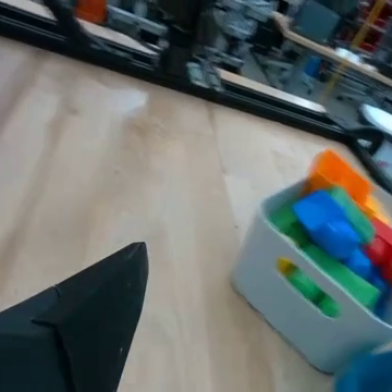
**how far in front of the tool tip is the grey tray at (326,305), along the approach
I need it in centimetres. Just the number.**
11.6

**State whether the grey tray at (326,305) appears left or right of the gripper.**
right

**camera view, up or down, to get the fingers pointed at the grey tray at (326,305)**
down

